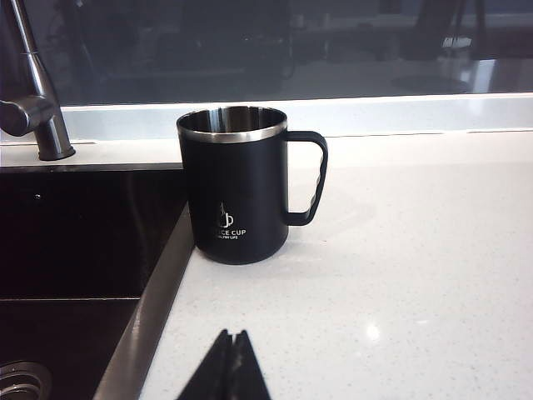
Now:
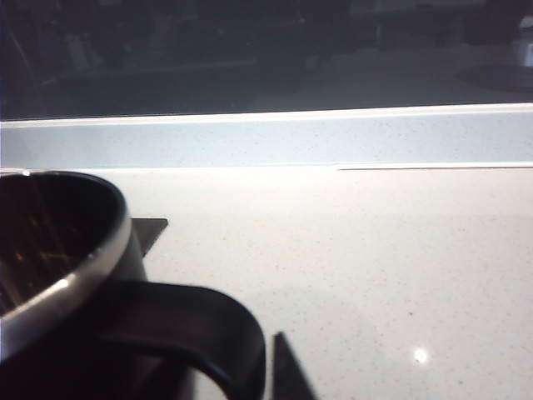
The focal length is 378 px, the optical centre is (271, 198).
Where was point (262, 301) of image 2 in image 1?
[294, 189]
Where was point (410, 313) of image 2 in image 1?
[367, 189]
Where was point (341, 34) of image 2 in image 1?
[319, 52]
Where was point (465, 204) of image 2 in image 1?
[393, 151]
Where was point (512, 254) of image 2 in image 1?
[415, 168]
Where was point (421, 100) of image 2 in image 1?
[367, 94]
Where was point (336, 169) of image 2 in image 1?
hidden
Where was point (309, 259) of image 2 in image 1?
[312, 174]
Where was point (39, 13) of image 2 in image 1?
[119, 31]
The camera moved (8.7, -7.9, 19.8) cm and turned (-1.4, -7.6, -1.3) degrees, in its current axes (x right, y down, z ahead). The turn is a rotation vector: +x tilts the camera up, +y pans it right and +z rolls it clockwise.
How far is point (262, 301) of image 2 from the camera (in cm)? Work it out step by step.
Match in image 1: (294, 189)
Lens distortion: small
With the camera's turn undone = (294, 189) rotated by (1.4, 7.6, 1.3) degrees = (345, 181)
Shift in y = 181 - 301 = -120 px
Pixels from centre = 181 - 198 = -17 px
Depth = (focal length · move down - pixels from centre · move ahead) / shift = (378 · (-7.9) - (-17) · 19.8) / (-120) = (-2986.2 - (-336.6)) / (-120) = -2649.6 / (-120) = 22.1 cm
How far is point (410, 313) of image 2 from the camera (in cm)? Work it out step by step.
Match in image 1: (367, 189)
Lens distortion: small
With the camera's turn undone = (367, 189) rotated by (1.4, 7.6, 1.3) degrees = (423, 182)
Shift in y = 182 - 313 = -131 px
Pixels from centre = 182 - 198 = -16 px
Depth = (focal length · move down - pixels from centre · move ahead) / shift = (378 · (-7.9) - (-16) · 19.8) / (-131) = (-2986.2 - (-316.8)) / (-131) = -2669.4 / (-131) = 20.4 cm
